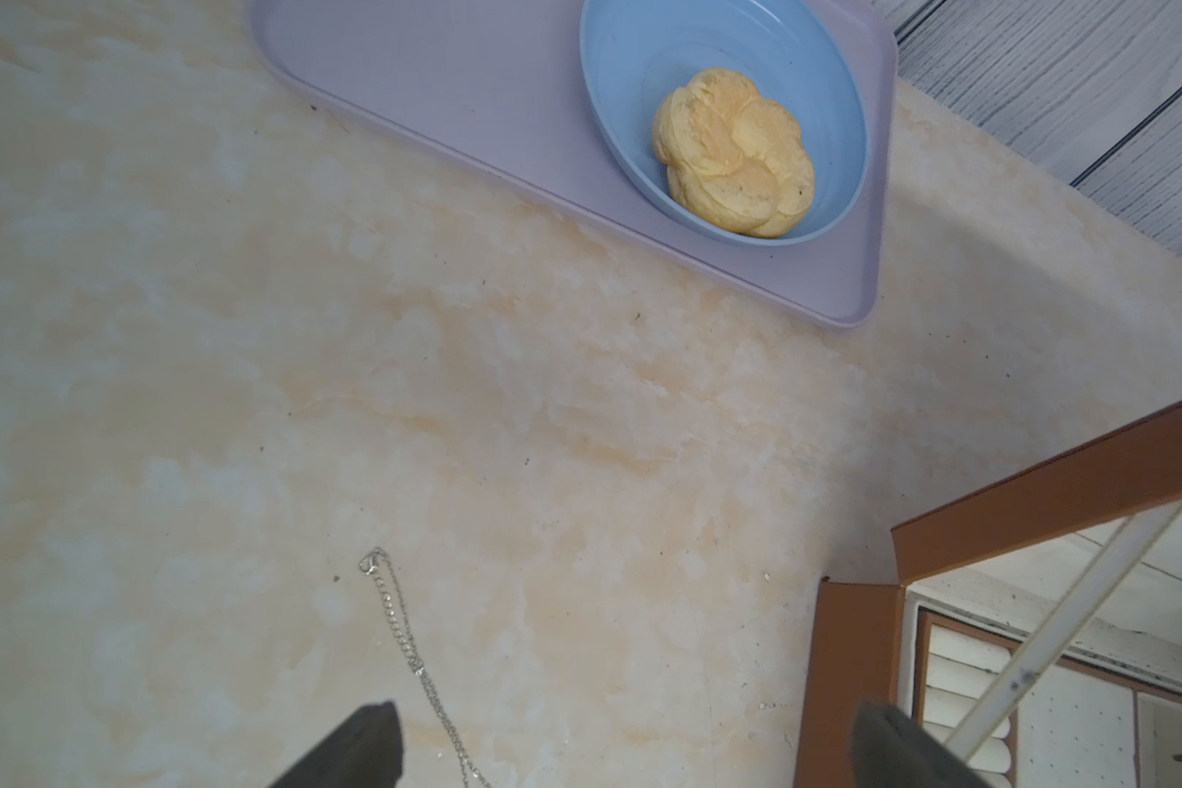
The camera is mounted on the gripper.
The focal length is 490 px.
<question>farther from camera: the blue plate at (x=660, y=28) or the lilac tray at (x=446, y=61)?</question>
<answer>The blue plate.</answer>
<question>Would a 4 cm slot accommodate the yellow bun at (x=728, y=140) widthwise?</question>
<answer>Nope.</answer>
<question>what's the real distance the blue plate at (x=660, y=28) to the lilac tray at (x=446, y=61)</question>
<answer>13.8 cm.</answer>
